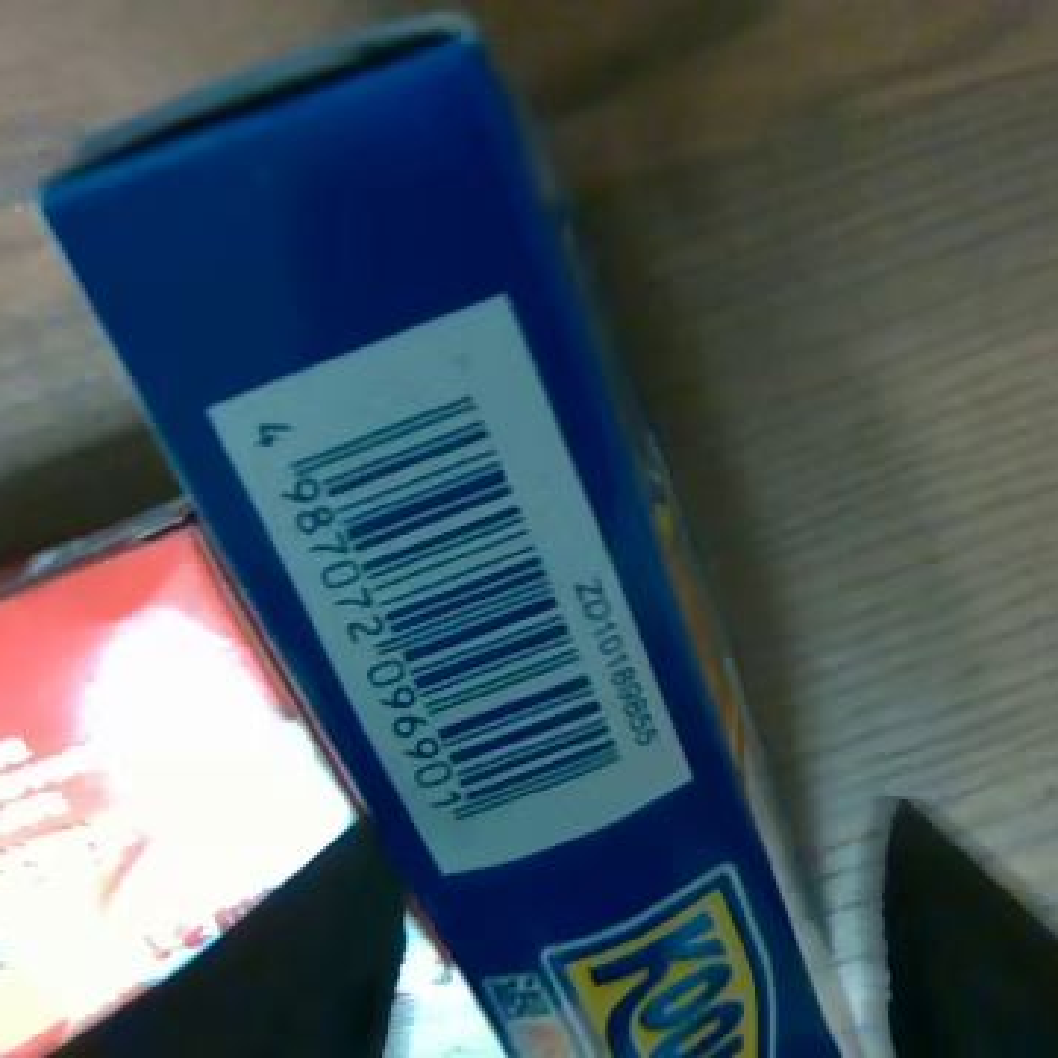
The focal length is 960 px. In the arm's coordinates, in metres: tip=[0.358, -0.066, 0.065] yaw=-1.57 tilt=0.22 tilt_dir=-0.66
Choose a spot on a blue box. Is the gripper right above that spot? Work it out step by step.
Blue box: pixel (307, 224)
Going straight down, the gripper lands at: (638, 875)
Error right in the image: about -0.022 m
Error up in the image: about 0.060 m
Image right, in the arm's axes = (cos(yaw), sin(yaw)) = (cos(-1.57), sin(-1.57)) = (0.001, -1.000)
Image up, in the arm's axes = (-sin(yaw), cos(yaw)) = (1.000, 0.001)
Move = error right * image right + error up * image up = -0.022 * (0.001, -1.000) + 0.060 * (1.000, 0.001) = (0.060, 0.022) m
Goal = tip + move = (0.358, -0.066) + (0.060, 0.022) = (0.418, -0.044) m
Distance to move = sqrt(0.060^2 + 0.022^2) = 0.064 m
Lined up (within 0.02 m)? 0.064 >= 0.02, so no
